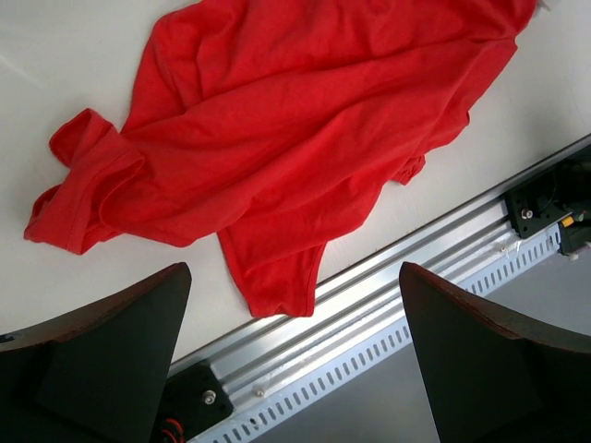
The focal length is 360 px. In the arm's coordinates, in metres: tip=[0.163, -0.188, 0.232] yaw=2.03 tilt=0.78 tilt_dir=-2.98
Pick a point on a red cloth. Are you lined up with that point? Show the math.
Red cloth: at (278, 111)
Where the gripper would land if it went straight down: (237, 215)
Error right in the image: about 0.039 m
Error up in the image: about 0.095 m
Image right, in the arm's axes = (cos(yaw), sin(yaw)) = (cos(2.03), sin(2.03)) = (-0.443, 0.896)
Image up, in the arm's axes = (-sin(yaw), cos(yaw)) = (-0.896, -0.443)
Move = error right * image right + error up * image up = 0.039 * (-0.443, 0.896) + 0.095 * (-0.896, -0.443) = (-0.102, -0.007) m
New position = tip + move = (0.163, -0.188) + (-0.102, -0.007) = (0.061, -0.195) m
Length of the move = sqrt((-0.102)^2 + (-0.007)^2) = 0.102 m
Lined up (within 0.02 m)? 0.102 >= 0.02, so no
